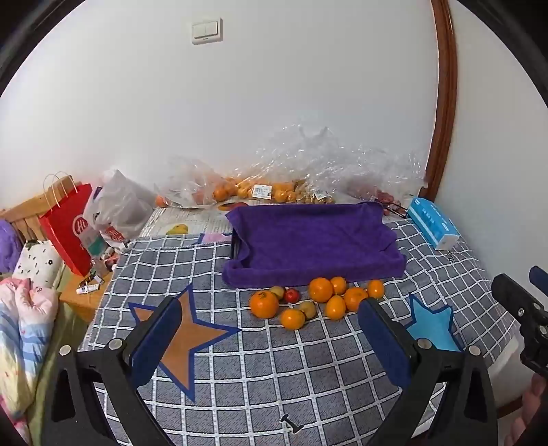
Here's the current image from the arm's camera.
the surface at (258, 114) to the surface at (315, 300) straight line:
50.6 cm.
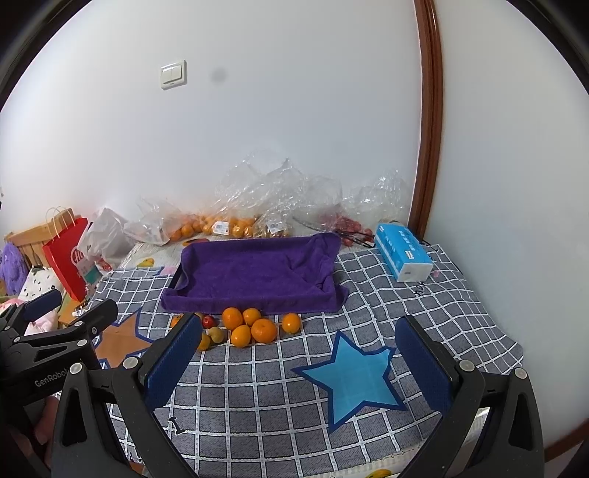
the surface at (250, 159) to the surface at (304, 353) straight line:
54.9 cm.
